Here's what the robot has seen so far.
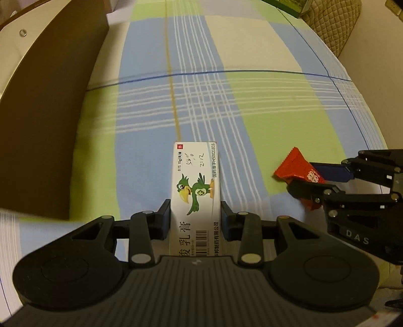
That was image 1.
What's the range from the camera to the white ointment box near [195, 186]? 0.147 m.
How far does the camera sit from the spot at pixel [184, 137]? 0.197 m.
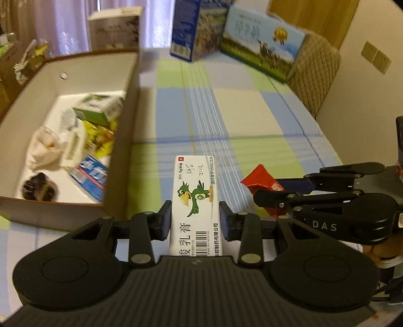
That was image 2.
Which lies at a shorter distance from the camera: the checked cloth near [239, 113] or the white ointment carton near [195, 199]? The white ointment carton.
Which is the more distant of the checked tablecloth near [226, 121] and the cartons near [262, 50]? The cartons.
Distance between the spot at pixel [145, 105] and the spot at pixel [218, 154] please 0.198 m.
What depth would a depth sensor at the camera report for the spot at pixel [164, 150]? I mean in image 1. 0.190 m.
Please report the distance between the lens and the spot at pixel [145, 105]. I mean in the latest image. 0.399 m.
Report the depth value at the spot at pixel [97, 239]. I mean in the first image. 0.068 m.
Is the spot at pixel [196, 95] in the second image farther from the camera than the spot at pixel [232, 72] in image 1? Yes.
